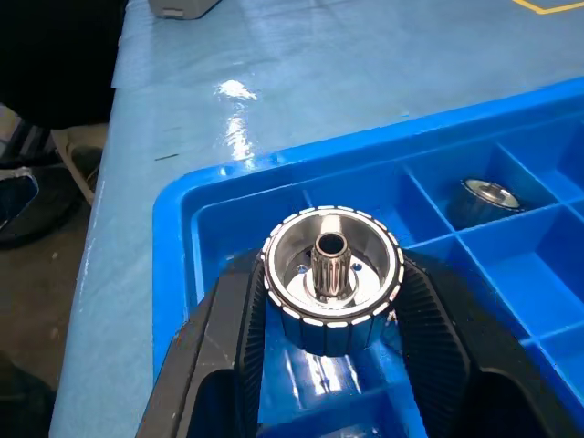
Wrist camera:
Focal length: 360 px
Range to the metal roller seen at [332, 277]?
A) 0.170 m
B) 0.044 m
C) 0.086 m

C

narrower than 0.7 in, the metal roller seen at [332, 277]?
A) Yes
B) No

B

